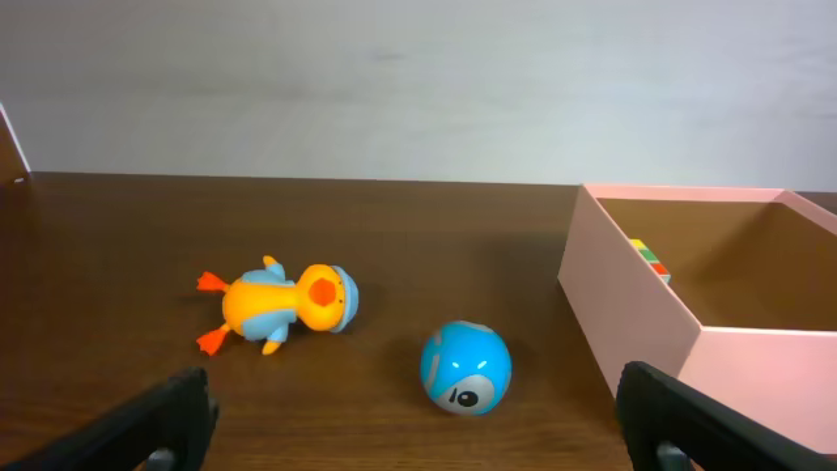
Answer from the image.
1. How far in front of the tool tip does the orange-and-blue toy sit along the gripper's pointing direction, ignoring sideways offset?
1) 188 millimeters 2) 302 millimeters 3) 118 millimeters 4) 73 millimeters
1)
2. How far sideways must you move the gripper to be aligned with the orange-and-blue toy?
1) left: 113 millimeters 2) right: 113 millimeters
1)
